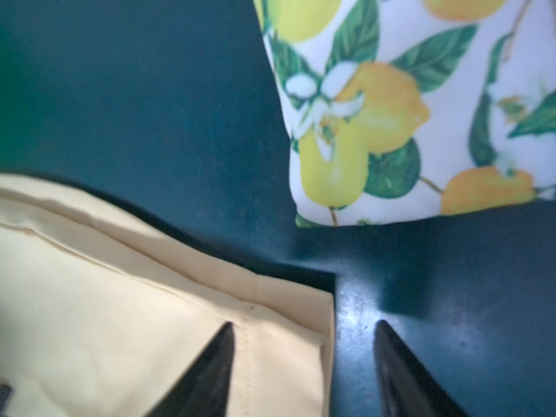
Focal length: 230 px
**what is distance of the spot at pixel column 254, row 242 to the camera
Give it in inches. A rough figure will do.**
approx. 5 in

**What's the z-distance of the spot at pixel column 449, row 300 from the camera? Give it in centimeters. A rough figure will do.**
approx. 9 cm

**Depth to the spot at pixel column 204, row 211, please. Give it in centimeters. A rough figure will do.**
approx. 13 cm

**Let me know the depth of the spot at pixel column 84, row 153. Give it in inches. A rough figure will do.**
approx. 6 in

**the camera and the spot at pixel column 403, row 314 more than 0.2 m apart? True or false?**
false

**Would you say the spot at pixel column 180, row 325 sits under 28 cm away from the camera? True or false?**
true

